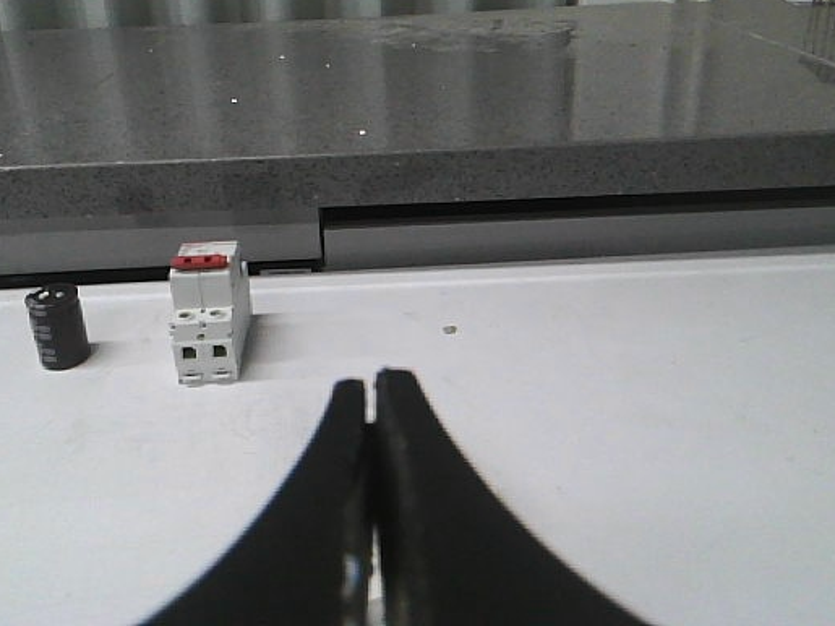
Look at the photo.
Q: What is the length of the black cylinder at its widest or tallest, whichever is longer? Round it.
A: 5 cm.
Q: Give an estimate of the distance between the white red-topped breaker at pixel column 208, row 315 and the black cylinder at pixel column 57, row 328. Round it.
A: 10 cm.
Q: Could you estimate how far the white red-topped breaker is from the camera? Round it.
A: 46 cm.
